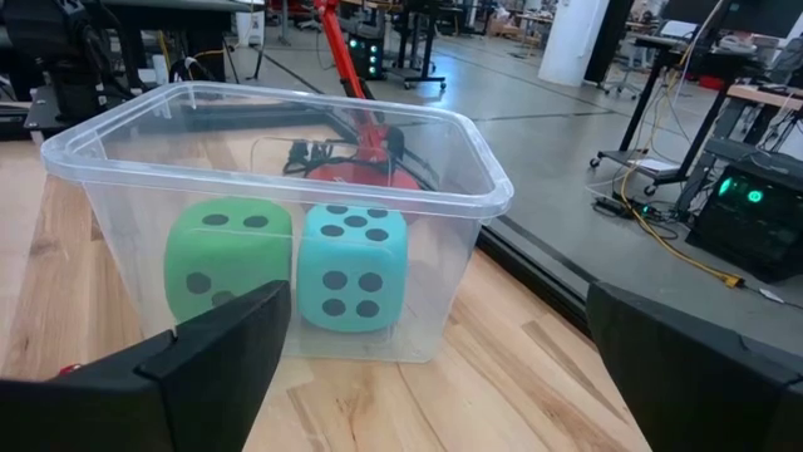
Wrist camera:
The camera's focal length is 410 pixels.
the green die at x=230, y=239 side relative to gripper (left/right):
Left.
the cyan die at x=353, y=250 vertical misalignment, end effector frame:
Down by 4.1cm.
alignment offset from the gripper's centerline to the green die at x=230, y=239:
Left by 10.9cm, then down by 3.2cm.
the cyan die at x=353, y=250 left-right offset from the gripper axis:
Left by 3.9cm.
